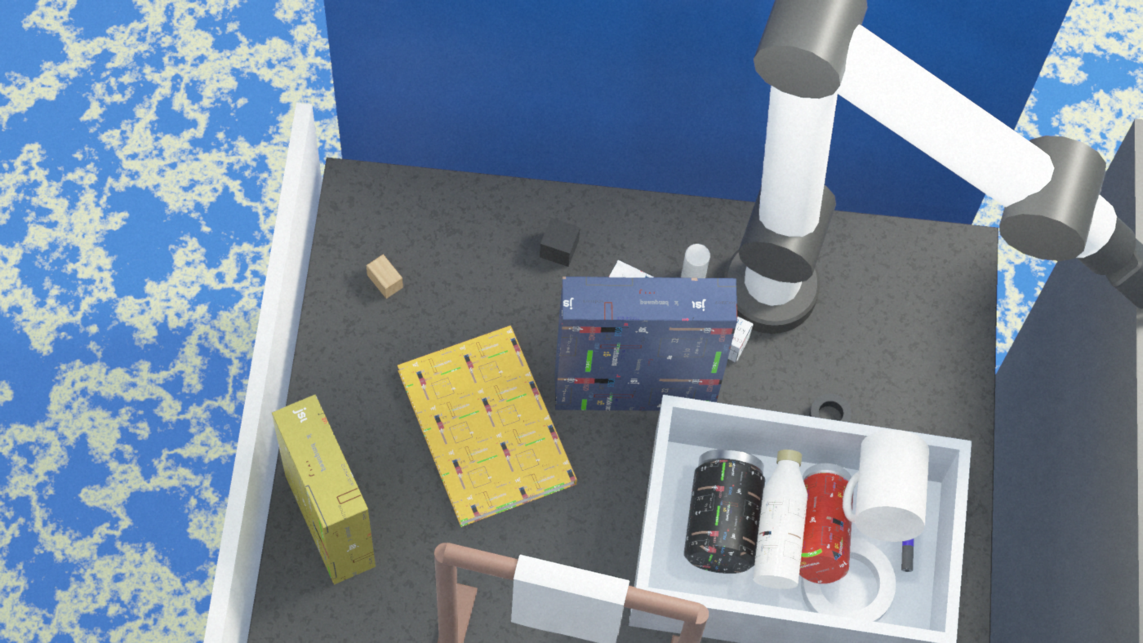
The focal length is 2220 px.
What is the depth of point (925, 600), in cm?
275.1
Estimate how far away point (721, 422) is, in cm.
274.1
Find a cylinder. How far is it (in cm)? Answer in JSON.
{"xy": [696, 262], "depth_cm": 285.7}
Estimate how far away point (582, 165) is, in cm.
319.6
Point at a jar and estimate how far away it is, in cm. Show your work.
Position in the image: (825, 525)
Edges: (824, 583), (828, 464)
Apparent size = sqrt((828 - 824)^2 + (583 - 464)^2) = 119 px
Actual size: about 15.4 cm
Depth = focal length * actual size / apparent size = 2220 * 15.4 / 119 = 287.3 cm
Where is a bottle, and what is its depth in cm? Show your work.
Position in the image: (781, 525)
Edges: (774, 588), (790, 450)
Apparent size = sqrt((790 - 774)^2 + (588 - 450)^2) = 139 px
Actual size: about 17.0 cm
Depth = focal length * actual size / apparent size = 2220 * 17.0 / 139 = 271.5 cm
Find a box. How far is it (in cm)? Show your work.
Position in the image: (642, 341)
Edges: (557, 343), (731, 343)
Apparent size = 731 - 557 = 174 px
Actual size: about 20.8 cm
Depth = focal length * actual size / apparent size = 2220 * 20.8 / 174 = 265.4 cm
